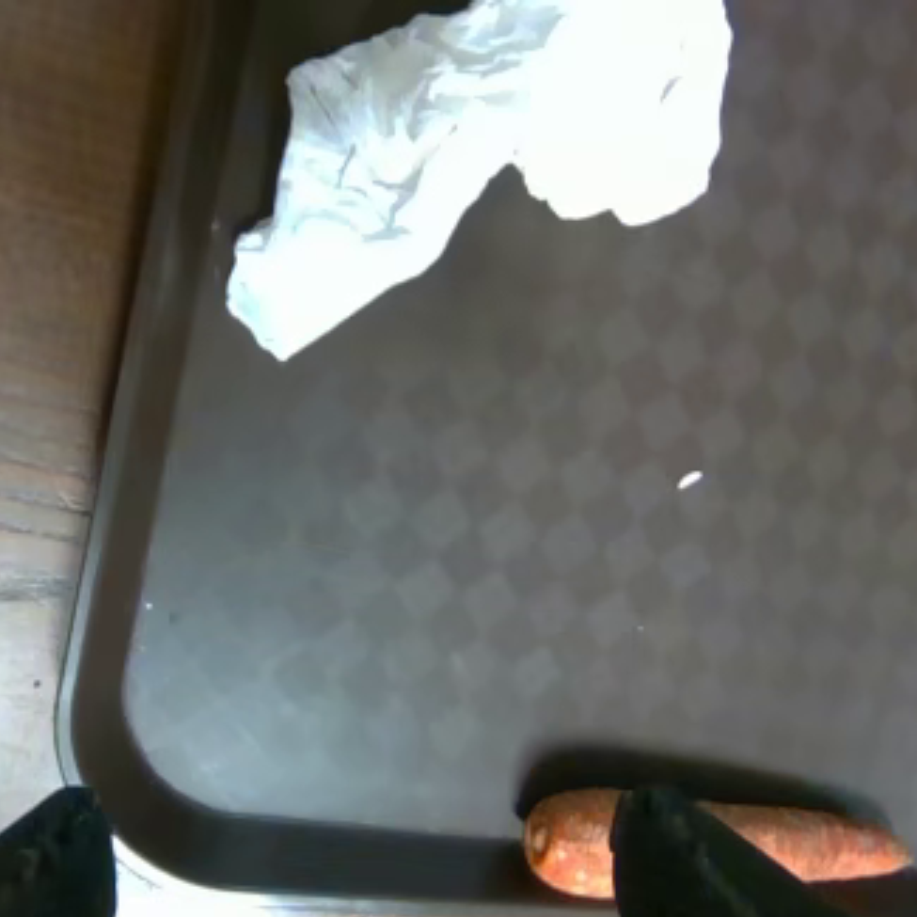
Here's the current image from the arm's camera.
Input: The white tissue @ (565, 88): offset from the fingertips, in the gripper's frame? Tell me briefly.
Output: Go 41 mm right, 68 mm up and 123 mm forward.
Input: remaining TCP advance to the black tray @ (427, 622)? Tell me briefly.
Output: The black tray @ (427, 622) is 123 mm ahead.
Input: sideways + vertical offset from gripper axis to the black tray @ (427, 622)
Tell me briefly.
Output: Move 18 mm right and 54 mm down.
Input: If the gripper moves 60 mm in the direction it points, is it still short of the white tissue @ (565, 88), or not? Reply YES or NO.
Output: YES
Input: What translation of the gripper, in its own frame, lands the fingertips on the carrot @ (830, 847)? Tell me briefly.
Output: It's 134 mm right, 126 mm down and 118 mm forward.
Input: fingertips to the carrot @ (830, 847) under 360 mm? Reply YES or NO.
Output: YES
